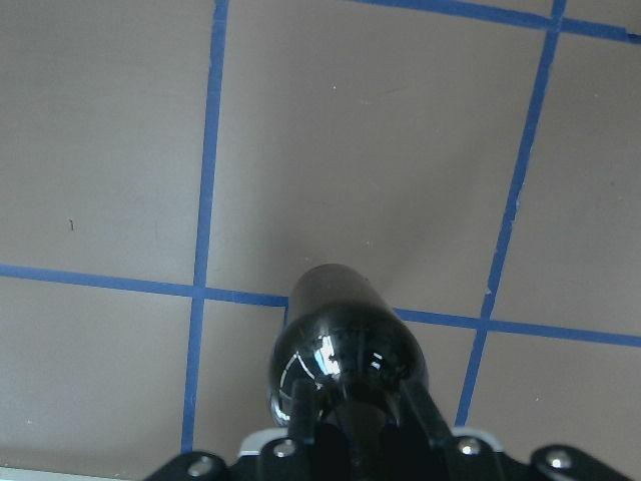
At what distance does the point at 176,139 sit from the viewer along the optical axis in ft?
1.151

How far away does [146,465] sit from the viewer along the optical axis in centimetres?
42.0

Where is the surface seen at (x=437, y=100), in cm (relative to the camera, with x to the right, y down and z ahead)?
(8.4, -10.5, 34.8)

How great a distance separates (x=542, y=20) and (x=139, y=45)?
293 millimetres

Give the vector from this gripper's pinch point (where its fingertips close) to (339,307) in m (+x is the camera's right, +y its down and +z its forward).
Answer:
(-0.005, -0.024, 0.074)

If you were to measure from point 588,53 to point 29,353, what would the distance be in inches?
19.92

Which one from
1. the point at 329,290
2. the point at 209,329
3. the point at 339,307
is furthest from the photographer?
the point at 209,329

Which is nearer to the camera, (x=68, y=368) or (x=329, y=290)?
(x=329, y=290)

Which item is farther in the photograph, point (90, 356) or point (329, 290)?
point (90, 356)

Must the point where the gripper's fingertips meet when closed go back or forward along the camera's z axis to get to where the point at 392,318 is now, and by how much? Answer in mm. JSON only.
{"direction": "forward", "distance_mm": 72}

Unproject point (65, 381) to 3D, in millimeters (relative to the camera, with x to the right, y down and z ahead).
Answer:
(-223, 122, 398)

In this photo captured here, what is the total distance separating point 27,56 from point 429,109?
297 mm

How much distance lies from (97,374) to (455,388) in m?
0.310

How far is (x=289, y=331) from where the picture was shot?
0.776ft

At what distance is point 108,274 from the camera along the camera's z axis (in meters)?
0.375

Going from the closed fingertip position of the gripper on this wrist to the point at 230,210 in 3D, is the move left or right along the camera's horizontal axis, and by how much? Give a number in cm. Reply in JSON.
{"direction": "left", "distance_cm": 8.6}

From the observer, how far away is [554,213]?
372mm

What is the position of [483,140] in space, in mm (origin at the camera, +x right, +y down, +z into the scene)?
(122, -76, 356)

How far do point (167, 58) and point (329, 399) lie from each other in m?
0.270

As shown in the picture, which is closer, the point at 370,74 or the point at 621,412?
the point at 370,74

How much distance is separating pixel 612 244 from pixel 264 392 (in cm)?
31.7

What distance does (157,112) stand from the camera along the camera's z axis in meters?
0.346

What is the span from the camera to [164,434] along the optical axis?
413 mm

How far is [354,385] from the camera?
0.651 feet

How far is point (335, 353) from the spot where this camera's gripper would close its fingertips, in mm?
54

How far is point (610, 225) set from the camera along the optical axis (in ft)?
1.233

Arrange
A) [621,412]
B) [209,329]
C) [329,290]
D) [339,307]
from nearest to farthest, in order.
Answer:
[339,307] → [329,290] → [209,329] → [621,412]
